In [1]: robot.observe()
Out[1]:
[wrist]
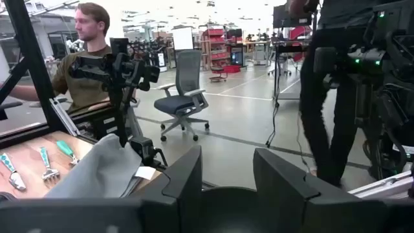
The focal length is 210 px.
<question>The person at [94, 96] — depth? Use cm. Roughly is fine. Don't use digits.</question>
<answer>one hundred four centimetres</answer>
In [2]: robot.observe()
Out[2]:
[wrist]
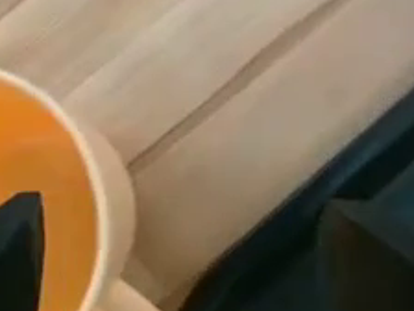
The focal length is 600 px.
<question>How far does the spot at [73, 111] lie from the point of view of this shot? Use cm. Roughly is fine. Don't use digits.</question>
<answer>twenty-six centimetres</answer>
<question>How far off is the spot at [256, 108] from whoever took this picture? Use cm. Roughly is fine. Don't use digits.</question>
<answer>twenty-six centimetres</answer>
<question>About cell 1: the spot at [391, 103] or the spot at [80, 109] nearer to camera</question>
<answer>the spot at [391, 103]</answer>
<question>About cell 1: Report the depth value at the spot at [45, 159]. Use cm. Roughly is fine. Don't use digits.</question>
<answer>fifty centimetres</answer>
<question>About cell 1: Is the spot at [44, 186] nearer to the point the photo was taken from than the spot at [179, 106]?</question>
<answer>yes</answer>
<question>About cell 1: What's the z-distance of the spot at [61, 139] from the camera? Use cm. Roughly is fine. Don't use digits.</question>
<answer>sixty-two centimetres</answer>
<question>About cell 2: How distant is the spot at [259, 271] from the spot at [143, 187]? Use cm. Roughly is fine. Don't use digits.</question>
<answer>six centimetres</answer>
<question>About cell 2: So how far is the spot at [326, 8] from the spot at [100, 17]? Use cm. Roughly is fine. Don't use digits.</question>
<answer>ten centimetres</answer>
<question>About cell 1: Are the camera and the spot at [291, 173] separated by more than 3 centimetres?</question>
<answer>yes</answer>
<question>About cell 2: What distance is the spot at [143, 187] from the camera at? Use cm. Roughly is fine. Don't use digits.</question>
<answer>twenty-six centimetres</answer>
